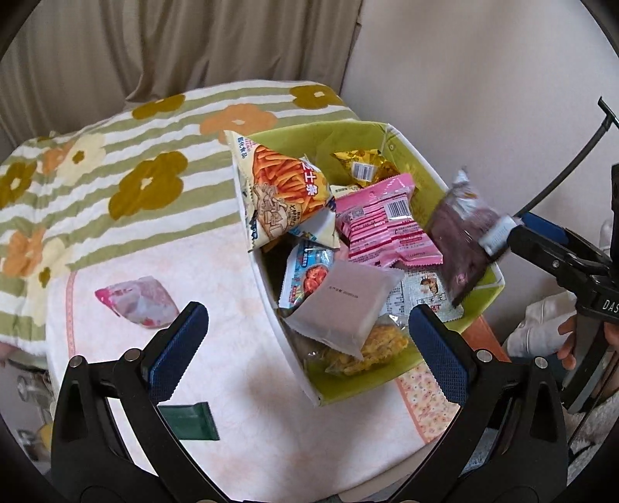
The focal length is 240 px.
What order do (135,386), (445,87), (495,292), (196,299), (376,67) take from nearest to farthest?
(135,386) < (495,292) < (196,299) < (445,87) < (376,67)

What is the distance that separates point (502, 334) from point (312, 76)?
1.624m

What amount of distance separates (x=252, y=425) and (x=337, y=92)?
1545mm

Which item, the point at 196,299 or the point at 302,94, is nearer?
the point at 196,299

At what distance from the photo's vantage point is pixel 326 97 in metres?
0.993

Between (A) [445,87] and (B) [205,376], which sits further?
(A) [445,87]

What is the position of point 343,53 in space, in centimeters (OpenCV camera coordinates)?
(18.9, -102.9, 103.6)

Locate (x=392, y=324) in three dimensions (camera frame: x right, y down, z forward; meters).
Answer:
(0.087, 0.091, 0.227)

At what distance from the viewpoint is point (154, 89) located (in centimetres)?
83.4

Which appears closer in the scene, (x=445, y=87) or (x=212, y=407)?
(x=212, y=407)

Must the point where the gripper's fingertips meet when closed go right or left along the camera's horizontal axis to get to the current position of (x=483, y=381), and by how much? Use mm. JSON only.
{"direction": "right", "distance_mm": 57}

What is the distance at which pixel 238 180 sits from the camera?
0.758ft

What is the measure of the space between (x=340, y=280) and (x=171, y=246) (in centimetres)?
26.9

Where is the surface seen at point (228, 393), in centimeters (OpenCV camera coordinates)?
(-9.9, 19.1, 23.3)

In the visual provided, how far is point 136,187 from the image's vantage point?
1.955 ft

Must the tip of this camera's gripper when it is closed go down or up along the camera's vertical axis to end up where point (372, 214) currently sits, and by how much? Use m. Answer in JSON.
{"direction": "up", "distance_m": 0.060}

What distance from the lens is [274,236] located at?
0.198 meters

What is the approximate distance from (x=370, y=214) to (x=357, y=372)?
16.5cm

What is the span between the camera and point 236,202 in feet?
2.039

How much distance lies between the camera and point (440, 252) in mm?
231

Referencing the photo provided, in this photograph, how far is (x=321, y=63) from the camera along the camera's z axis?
3.603 feet

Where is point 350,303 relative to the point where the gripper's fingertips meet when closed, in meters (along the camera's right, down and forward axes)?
(0.037, 0.024, 0.075)

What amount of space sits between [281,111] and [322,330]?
0.927 meters

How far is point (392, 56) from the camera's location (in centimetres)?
80.7

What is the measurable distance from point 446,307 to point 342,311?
0.427 ft

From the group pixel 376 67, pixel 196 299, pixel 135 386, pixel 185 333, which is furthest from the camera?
pixel 376 67

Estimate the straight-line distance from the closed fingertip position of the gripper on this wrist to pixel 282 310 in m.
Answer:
0.110
